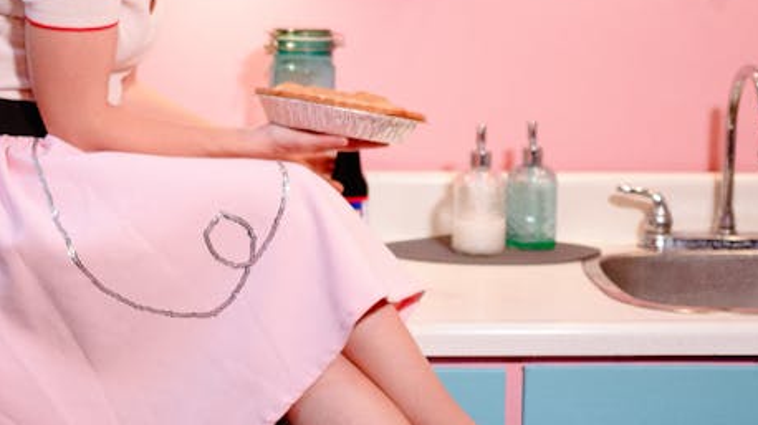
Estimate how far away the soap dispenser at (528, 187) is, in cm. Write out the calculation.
Edges: (531, 123), (531, 251)
Physical span ≈ 20.7 cm
Span in the image = 251 - 123 = 128 px
Focal length ≈ 1610 px
Depth = focal length × physical span / span in the image = 1610 × 20.7 / 128 = 260.4 cm
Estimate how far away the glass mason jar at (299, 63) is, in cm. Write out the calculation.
Edges: (267, 47), (338, 47)
Physical span ≈ 11.4 cm
Span in the image = 338 - 267 = 71 px
Depth = focal length × physical span / span in the image = 1610 × 11.4 / 71 = 258.5 cm
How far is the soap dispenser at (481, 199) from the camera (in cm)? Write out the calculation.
Edges: (479, 127), (478, 256)
Physical span ≈ 20.6 cm
Span in the image = √((479 - 478)² + (256 - 127)²) = 129 px
Depth = focal length × physical span / span in the image = 1610 × 20.6 / 129 = 257.1 cm
